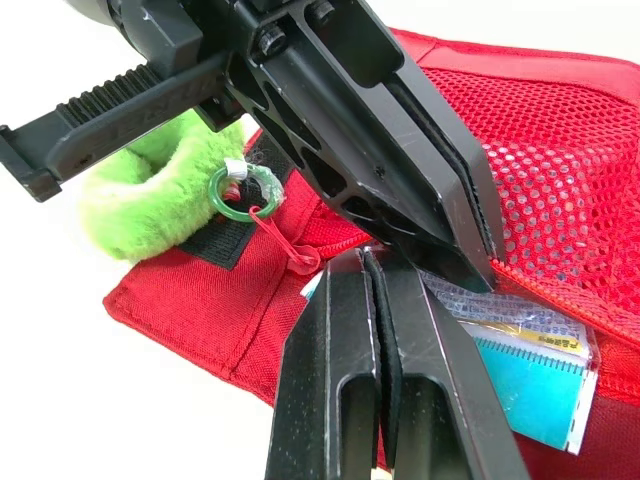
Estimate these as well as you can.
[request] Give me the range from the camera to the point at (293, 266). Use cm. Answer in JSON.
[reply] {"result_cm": 13.6}
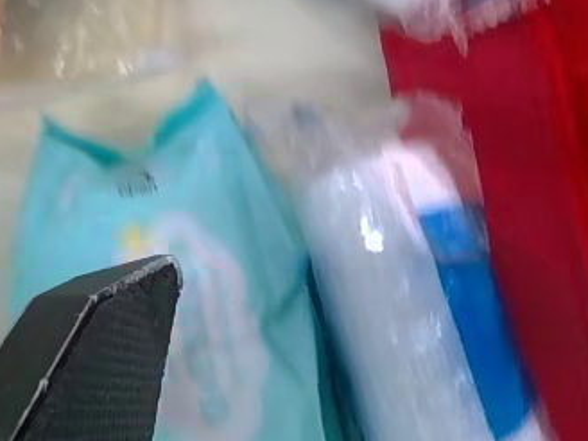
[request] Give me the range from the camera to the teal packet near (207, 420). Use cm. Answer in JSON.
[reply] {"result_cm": 12.2}
